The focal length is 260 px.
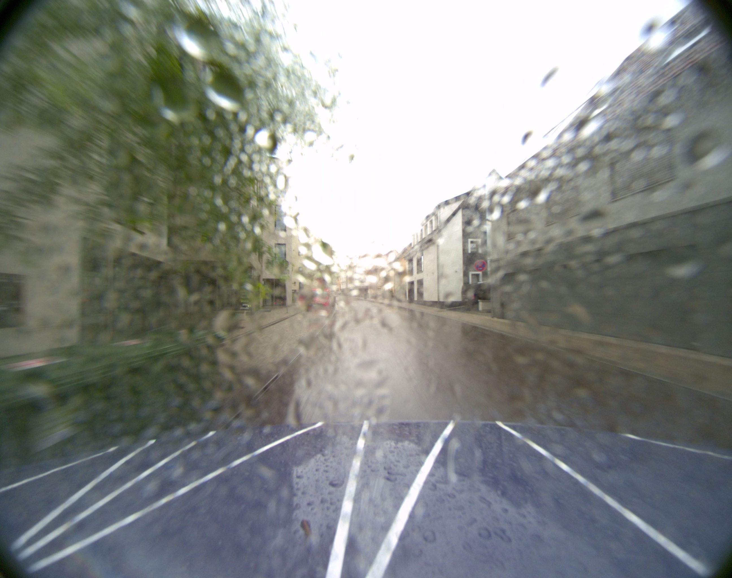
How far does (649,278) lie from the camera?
6397 mm

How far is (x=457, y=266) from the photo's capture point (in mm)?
20772

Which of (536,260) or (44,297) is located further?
(536,260)

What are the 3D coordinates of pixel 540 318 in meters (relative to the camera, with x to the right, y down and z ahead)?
(6.82, 1.05, 10.15)

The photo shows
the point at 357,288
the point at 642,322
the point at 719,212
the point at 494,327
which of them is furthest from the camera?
the point at 357,288

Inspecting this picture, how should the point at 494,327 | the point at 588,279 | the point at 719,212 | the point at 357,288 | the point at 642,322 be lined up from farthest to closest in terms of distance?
1. the point at 357,288
2. the point at 494,327
3. the point at 588,279
4. the point at 642,322
5. the point at 719,212

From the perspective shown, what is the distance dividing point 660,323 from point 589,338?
75.8 inches

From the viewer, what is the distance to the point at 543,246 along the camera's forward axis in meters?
9.74

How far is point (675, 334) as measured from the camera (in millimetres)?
5900

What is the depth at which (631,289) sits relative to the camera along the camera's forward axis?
682cm

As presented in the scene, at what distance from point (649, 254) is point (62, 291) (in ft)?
44.2

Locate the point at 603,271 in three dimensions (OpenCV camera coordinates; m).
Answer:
(6.94, -0.59, 7.55)

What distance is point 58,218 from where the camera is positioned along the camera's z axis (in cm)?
264

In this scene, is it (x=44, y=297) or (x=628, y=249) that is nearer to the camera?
(x=44, y=297)

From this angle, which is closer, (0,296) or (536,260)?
(0,296)

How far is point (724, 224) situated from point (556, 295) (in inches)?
178

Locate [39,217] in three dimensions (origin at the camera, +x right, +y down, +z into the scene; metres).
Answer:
(-6.38, -1.45, 5.00)

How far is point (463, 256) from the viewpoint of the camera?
822 inches

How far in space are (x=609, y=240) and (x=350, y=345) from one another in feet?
26.2

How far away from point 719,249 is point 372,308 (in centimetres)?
1897

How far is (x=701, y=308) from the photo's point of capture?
5.38 m

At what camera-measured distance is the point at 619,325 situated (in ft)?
23.5

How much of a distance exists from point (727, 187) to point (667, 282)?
2.07 metres
